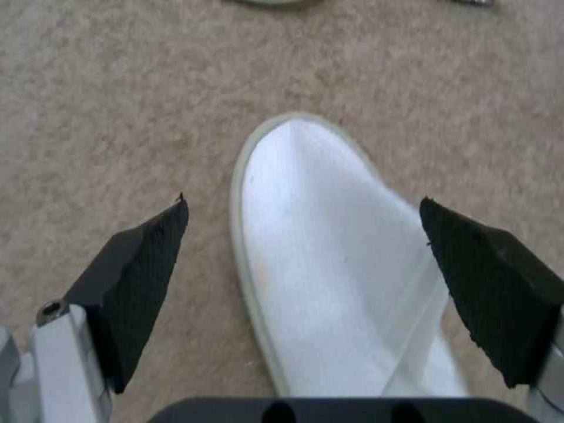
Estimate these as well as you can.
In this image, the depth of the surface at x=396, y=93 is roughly 0.253 meters.
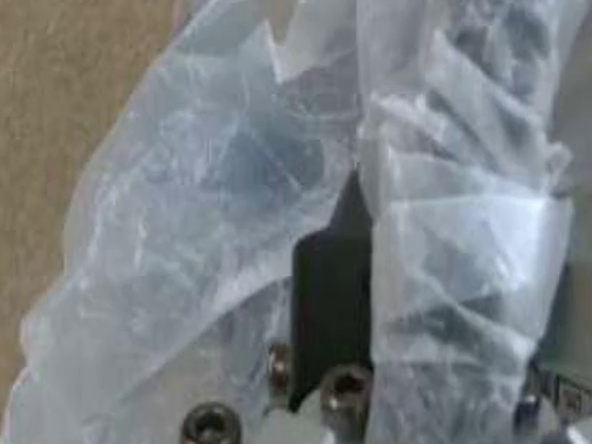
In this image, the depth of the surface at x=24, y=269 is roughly 0.441 meters.
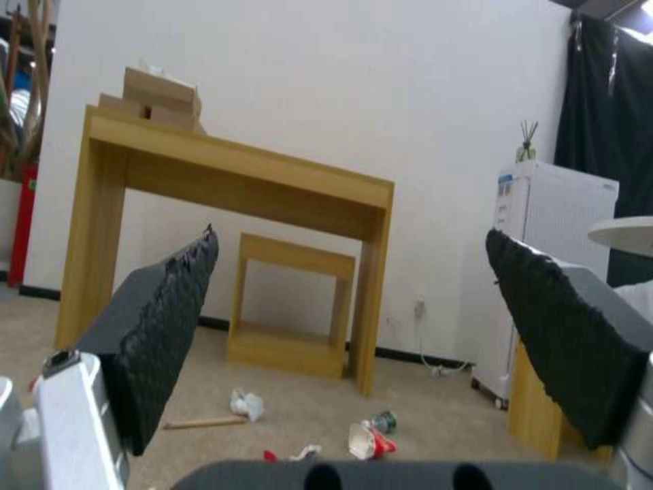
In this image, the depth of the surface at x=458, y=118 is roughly 2.231 meters.
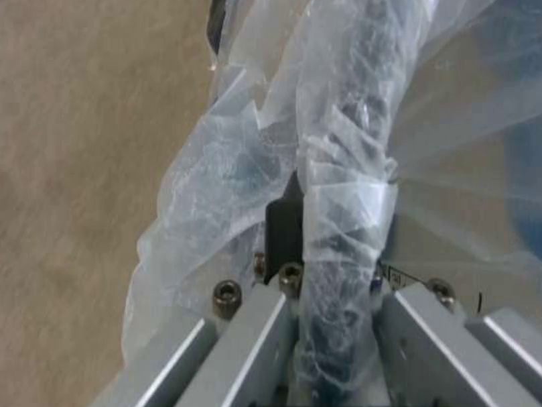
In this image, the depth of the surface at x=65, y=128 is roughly 0.444 meters.
